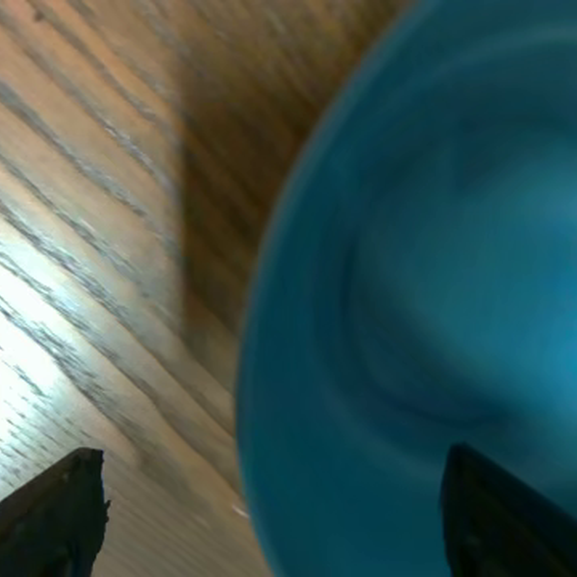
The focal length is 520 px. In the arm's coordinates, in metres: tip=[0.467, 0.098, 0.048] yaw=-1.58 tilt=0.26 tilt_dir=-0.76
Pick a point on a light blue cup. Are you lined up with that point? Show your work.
Light blue cup: pixel (512, 294)
Where the gripper would land: (222, 355)
Error right in the image ≈ 0.085 m
Error up in the image ≈ 0.017 m
Image right, in the arm's axes = (cos(yaw), sin(yaw)) = (cos(-1.58), sin(-1.58)) = (-0.009, -1.000)
Image up, in the arm's axes = (-sin(yaw), cos(yaw)) = (1.000, -0.009)
Move = error right * image right + error up * image up = 0.085 * (-0.009, -1.000) + 0.017 * (1.000, -0.009) = (0.016, -0.085) m
Goal = tip + move = (0.467, 0.098) + (0.016, -0.085) = (0.483, 0.013) m
Length of the move = sqrt(0.016^2 + (-0.085)^2) = 0.086 m
Lined up (within 0.02 m)? 0.086 >= 0.02, so no
